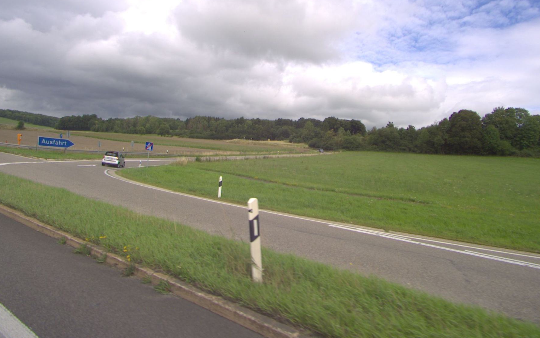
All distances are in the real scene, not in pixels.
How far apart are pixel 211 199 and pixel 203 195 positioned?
1289 millimetres

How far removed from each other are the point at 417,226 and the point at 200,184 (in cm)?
1306

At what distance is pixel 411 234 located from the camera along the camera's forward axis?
989cm

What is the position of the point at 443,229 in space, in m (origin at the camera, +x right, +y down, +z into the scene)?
(6.23, 2.08, 10.57)

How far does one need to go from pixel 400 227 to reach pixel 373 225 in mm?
977

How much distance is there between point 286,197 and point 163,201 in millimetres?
6624

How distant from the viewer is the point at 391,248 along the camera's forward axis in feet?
23.8

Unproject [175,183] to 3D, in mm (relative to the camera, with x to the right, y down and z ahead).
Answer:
(-6277, 968, 20003)

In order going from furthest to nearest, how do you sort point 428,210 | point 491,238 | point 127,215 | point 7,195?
1. point 428,210
2. point 491,238
3. point 7,195
4. point 127,215

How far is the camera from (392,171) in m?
47.3

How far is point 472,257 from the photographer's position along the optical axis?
7.32 meters

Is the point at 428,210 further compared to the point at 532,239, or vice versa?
the point at 428,210

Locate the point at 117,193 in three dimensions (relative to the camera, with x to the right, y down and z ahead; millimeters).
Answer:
(-5910, 909, 11668)

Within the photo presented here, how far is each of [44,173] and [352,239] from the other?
15919 millimetres

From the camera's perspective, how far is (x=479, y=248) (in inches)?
337

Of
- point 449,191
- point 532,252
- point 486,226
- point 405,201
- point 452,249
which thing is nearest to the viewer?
point 452,249

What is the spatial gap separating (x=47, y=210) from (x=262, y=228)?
4685 millimetres

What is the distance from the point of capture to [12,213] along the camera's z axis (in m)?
5.90

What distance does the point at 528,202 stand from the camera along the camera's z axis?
65.0 ft

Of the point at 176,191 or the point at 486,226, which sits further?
the point at 176,191

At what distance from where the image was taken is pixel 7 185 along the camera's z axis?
8385 mm

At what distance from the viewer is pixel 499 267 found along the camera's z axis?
6.62m

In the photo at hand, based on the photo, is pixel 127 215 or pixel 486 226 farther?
pixel 486 226
